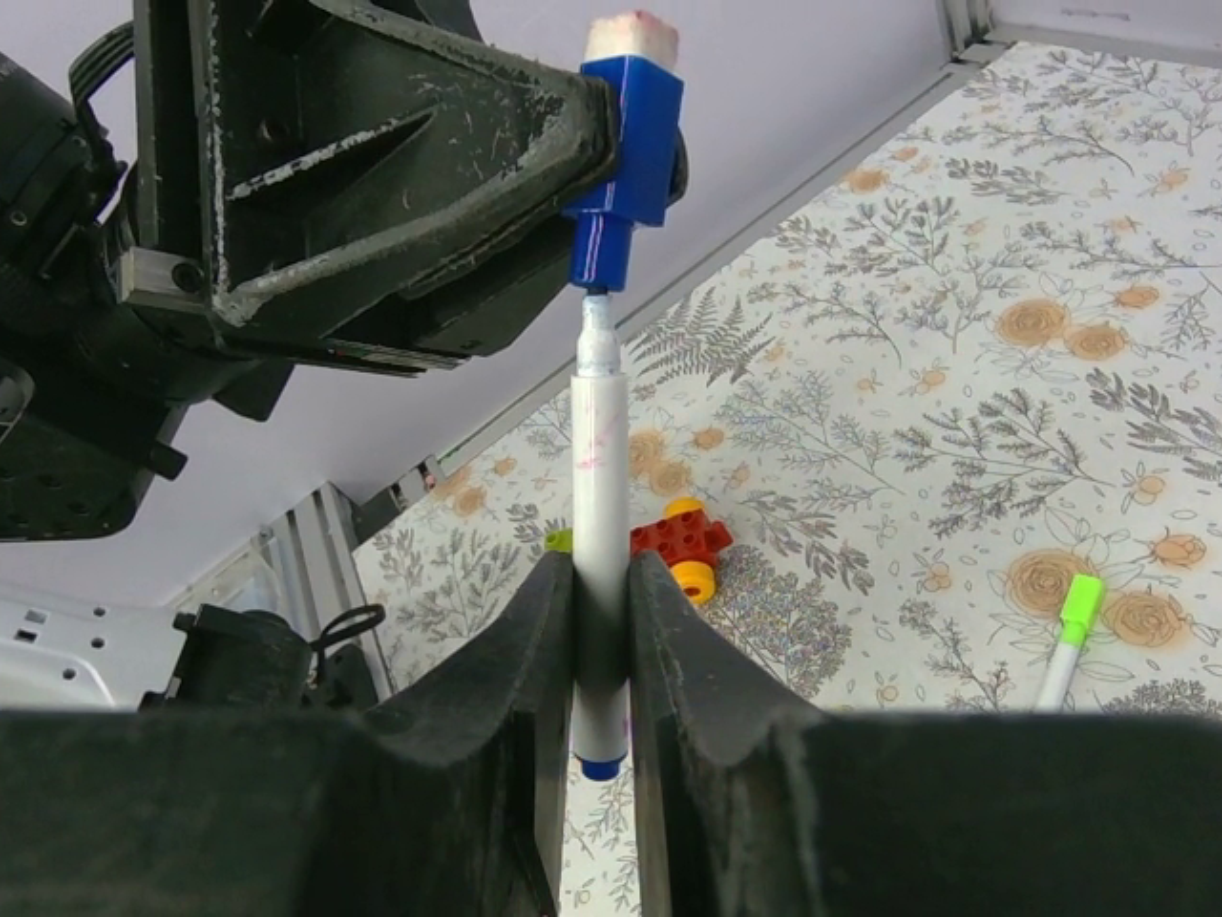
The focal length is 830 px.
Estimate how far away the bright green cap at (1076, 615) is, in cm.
38.5
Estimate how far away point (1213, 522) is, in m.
0.38
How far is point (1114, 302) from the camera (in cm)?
47.7
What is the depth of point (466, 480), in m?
0.66
